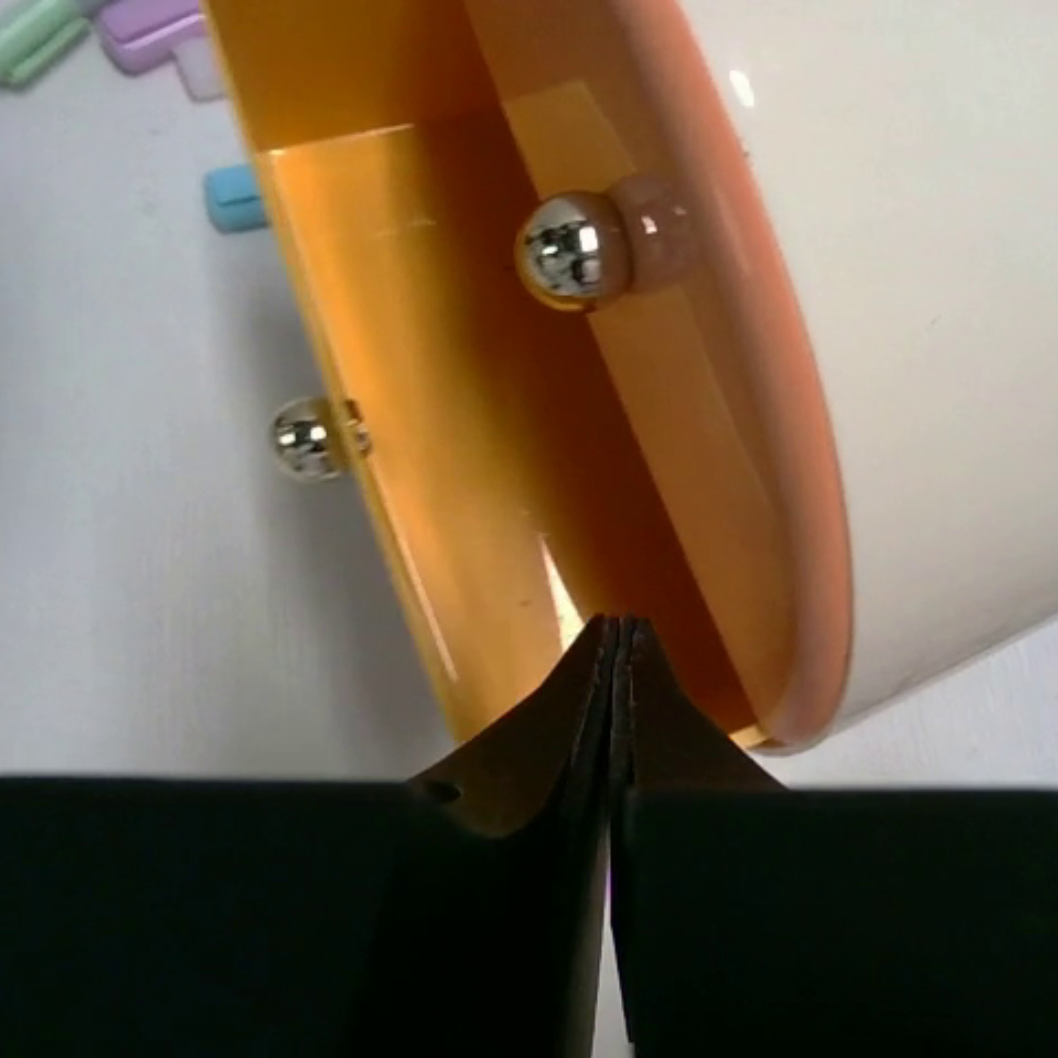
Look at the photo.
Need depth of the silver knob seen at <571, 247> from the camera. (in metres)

0.161 m

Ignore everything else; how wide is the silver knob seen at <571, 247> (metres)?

0.022 m

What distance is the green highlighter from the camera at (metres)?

0.344 m

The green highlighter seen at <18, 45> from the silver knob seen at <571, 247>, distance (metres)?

0.336 m

